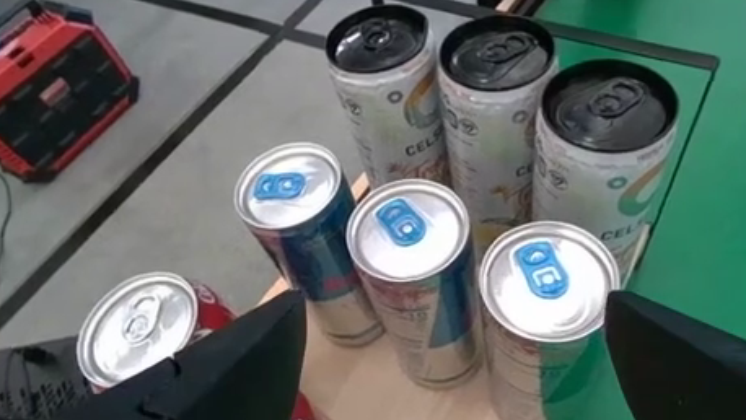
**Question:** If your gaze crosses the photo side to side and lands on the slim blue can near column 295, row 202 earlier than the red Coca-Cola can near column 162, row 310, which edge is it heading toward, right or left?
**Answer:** left

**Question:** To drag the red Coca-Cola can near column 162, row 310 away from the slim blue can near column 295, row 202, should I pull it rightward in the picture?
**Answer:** no

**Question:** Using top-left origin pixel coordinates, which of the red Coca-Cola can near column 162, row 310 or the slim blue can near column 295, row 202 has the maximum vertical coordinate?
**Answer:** the red Coca-Cola can

